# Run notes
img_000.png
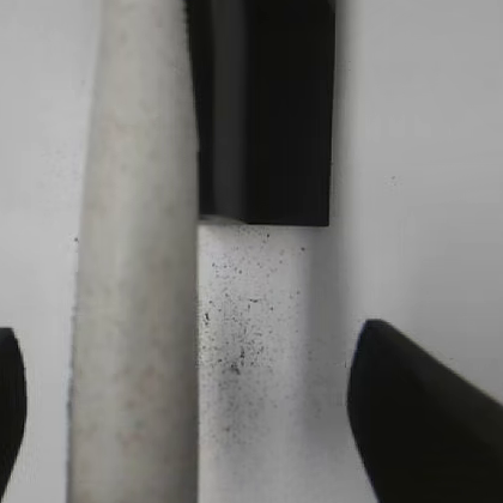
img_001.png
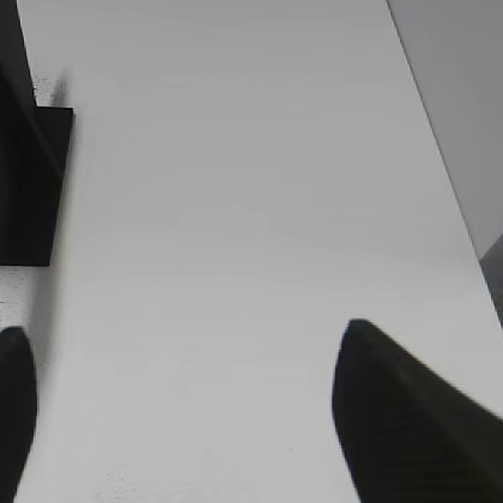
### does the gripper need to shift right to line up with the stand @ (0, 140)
No

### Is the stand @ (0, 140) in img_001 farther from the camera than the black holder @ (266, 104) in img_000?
Yes

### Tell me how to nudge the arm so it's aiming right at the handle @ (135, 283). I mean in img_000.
0.8 cm left and 3.6 cm up

